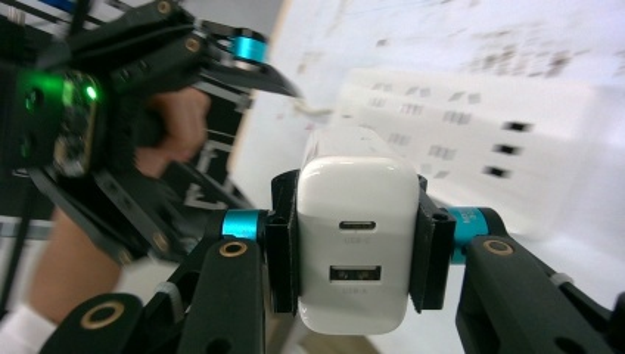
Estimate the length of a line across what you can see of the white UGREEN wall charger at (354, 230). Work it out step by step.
Physical span ≈ 3.0 cm
Endpoints: (299, 225), (412, 237)
Span in the image = √((412 - 299)² + (237 - 225)²) = 114 px
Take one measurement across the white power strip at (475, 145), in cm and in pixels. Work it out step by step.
Physical span ≈ 20.9 cm
Endpoints: (331, 119), (587, 166)
Span in the image = √((587 - 331)² + (166 - 119)²) = 260 px
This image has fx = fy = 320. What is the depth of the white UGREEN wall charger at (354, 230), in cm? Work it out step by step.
Distance = focal length × physical span / span in the image = 320 × 3.0 / 114 = 8.4 cm
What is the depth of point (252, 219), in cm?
8.7
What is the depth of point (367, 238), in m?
0.084
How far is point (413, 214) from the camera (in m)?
0.083
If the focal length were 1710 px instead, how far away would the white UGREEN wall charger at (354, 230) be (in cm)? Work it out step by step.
Distance = focal length × physical span / span in the image = 1710 × 3.0 / 114 = 45.0 cm
